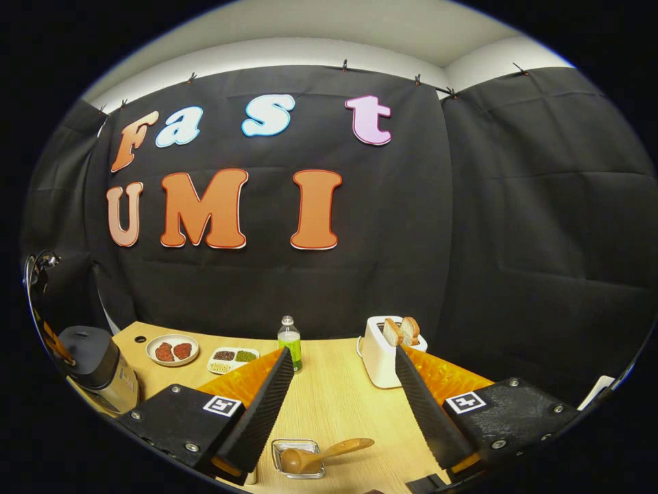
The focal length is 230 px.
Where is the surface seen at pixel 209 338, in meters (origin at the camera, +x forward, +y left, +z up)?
(0.688, 0.467, -0.394)

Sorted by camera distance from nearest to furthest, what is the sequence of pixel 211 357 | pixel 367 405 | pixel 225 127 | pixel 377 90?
pixel 367 405 → pixel 211 357 → pixel 225 127 → pixel 377 90

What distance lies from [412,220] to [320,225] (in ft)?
1.197

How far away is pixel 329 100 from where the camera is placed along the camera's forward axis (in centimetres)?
75.9

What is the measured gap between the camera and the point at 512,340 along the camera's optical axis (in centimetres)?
48.4

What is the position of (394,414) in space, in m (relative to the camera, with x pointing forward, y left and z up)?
(0.346, -0.144, -0.434)

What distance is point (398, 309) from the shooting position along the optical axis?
83.8cm

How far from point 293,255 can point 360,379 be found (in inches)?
20.10

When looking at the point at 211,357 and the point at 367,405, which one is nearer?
the point at 367,405

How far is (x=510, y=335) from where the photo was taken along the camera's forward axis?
1.637 feet

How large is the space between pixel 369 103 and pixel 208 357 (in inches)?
51.42

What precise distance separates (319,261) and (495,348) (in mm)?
766

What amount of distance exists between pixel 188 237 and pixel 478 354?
1.214 m

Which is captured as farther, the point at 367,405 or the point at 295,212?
the point at 295,212

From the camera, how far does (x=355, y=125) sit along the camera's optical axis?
0.776 metres

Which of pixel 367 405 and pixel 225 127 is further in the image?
pixel 225 127

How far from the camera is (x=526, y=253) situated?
1.692 ft

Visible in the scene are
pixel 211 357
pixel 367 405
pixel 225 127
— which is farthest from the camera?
pixel 225 127

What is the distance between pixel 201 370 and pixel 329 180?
2.769ft

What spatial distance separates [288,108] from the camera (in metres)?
0.728

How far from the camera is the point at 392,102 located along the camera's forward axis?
0.813 meters

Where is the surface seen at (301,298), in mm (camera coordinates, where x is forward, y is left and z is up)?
(787, 103, -216)

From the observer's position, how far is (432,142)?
2.759 feet
